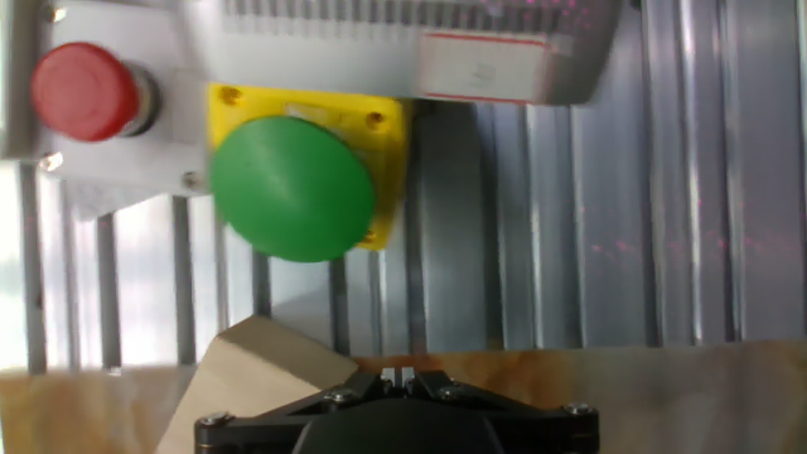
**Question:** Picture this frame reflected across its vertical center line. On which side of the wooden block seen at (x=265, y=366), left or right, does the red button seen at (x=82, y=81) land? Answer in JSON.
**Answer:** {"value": "right"}

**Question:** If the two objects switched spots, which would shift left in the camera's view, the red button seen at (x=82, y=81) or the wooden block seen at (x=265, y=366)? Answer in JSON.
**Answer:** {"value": "the wooden block"}

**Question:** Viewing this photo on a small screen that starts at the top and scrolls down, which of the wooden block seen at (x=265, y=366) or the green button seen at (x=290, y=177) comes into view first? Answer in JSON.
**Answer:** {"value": "the green button"}

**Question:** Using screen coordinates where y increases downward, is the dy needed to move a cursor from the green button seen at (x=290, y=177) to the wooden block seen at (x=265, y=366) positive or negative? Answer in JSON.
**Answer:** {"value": "positive"}

